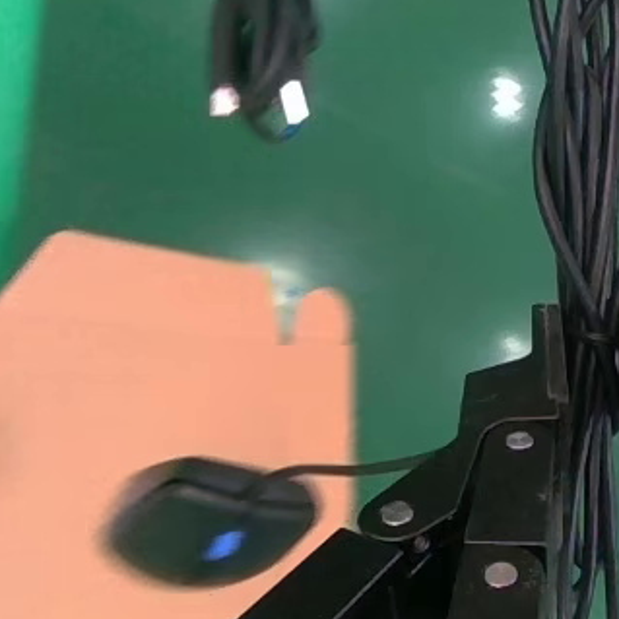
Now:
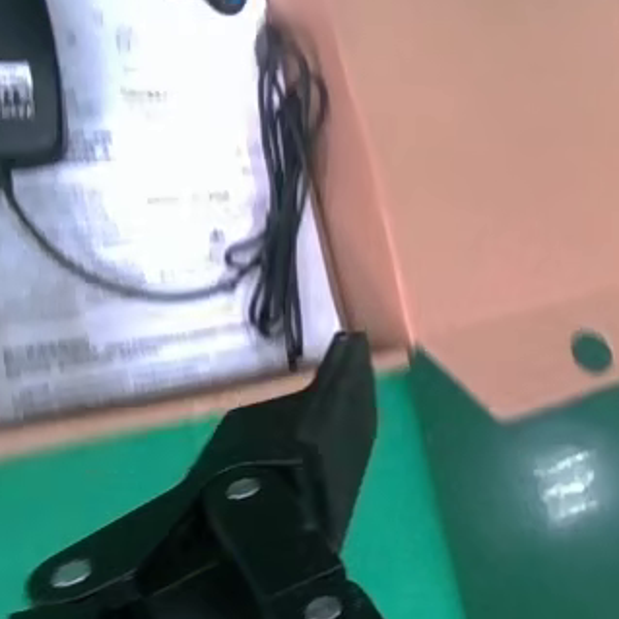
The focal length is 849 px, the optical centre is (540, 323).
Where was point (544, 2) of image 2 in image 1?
[205, 454]
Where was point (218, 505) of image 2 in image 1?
on the gripper
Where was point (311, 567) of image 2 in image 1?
on the gripper
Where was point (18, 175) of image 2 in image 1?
out of view
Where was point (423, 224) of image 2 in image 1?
out of view
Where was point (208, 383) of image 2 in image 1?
out of view
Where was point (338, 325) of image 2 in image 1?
out of view
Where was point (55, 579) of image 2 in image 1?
on the gripper
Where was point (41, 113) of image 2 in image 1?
out of view
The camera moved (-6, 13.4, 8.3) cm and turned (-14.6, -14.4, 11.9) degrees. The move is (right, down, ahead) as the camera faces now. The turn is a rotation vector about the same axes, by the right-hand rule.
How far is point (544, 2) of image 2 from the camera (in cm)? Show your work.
Match in image 1: (205, 454)
Lens distortion: small
Without the rotation = (205, 454) rotated by (14.6, 14.4, -11.9) degrees = (446, 276)
Parallax in y = 276 − 2 = 274 px
Pixels from centre = 276 − 323 = -47 px
Depth = (focal length × move down − pixels from centre × move ahead) / parallax = (849 × 13.4 − (-47) × 8.3) / 274 = (11376.6 − (-390.1)) / 274 = 11766.7 / 274 = 42.9 cm
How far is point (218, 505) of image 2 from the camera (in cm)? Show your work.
Match in image 1: it moves with the camera, so can't triangulate
Estimated depth ≈ 10.4 cm
